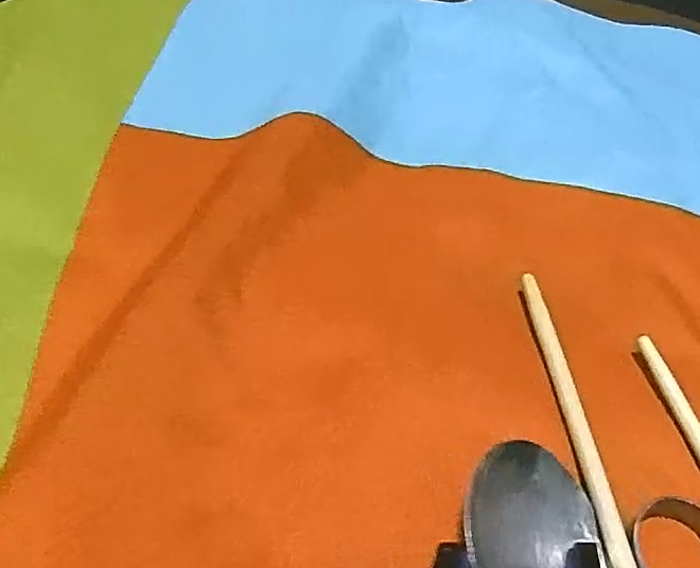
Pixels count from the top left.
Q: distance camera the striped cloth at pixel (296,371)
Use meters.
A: Roughly 0.145 meters from the viewpoint.
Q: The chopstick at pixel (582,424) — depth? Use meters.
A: Roughly 0.136 meters from the viewpoint.
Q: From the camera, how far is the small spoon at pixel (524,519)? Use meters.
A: About 0.114 meters.
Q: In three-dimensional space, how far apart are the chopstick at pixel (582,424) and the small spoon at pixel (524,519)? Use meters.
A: Around 0.032 meters, point to point.
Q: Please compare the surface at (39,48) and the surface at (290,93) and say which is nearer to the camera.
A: the surface at (290,93)
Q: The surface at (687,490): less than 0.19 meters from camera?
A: Yes
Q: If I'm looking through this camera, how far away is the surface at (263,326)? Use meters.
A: I'd say 0.153 meters.
